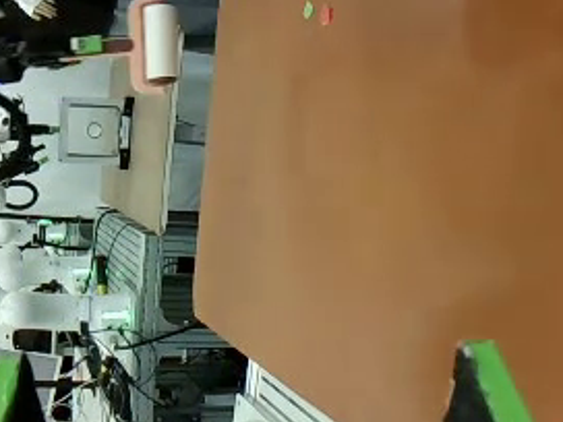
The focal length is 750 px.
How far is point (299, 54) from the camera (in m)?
1.02
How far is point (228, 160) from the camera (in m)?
1.28
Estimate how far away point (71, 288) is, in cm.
294.8
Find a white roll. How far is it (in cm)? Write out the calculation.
Location: (160, 17)
Opposite edges: (159, 2), (162, 83)
Apparent size = sqrt((162 - 159)^2 + (83 - 2)^2) = 81 px
True size: about 11.0 cm
Distance from the camera = focal length * true size / apparent size = 750 * 11.0 / 81 = 101.9 cm
